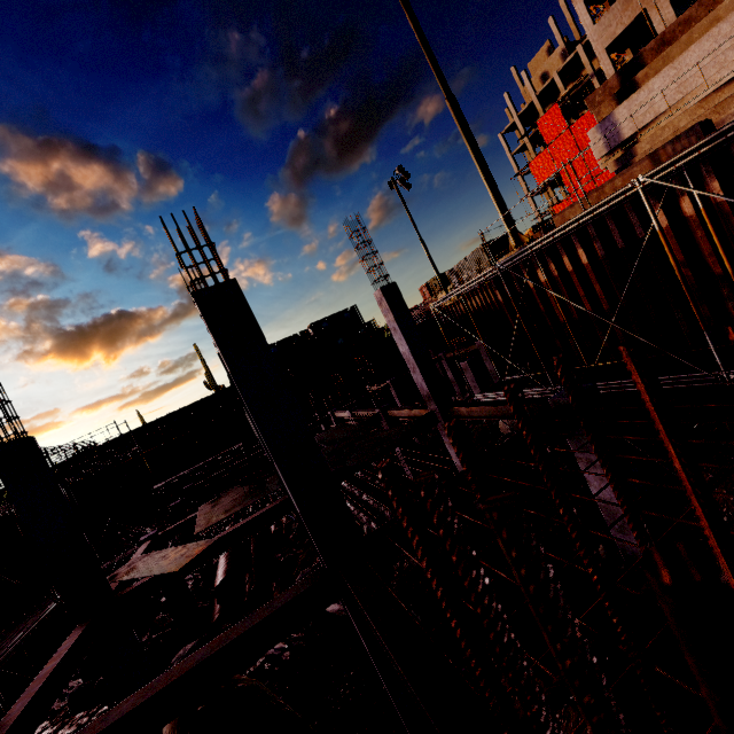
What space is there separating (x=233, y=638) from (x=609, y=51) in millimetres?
40724

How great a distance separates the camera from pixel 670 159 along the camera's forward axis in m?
6.21

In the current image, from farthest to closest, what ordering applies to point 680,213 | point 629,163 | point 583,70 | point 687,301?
point 583,70 → point 629,163 → point 687,301 → point 680,213

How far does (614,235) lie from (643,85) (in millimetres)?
4655

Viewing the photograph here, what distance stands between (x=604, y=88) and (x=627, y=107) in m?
1.38

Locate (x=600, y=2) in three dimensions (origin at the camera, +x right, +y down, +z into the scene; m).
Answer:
(17.97, -28.03, 28.25)

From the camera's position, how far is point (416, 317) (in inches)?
2121

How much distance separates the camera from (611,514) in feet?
22.8

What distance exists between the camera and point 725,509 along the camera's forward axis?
7066mm

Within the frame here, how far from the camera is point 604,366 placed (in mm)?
10484

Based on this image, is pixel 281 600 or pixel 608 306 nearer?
pixel 281 600

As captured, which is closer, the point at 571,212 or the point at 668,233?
the point at 668,233

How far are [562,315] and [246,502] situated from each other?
439 inches

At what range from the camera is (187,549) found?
30.3 feet

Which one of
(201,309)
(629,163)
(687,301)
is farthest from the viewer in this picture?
(629,163)

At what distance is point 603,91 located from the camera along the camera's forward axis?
11.2 metres

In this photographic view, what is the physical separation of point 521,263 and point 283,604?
1124 cm

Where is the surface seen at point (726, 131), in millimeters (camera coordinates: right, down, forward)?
(6004, -3936, 6129)

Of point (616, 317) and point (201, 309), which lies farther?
point (616, 317)

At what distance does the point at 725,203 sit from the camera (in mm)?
7070

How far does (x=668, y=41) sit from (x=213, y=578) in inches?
1001

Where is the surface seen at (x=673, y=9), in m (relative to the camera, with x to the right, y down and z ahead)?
(19.29, -22.47, 23.08)

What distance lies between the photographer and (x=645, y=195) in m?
6.73
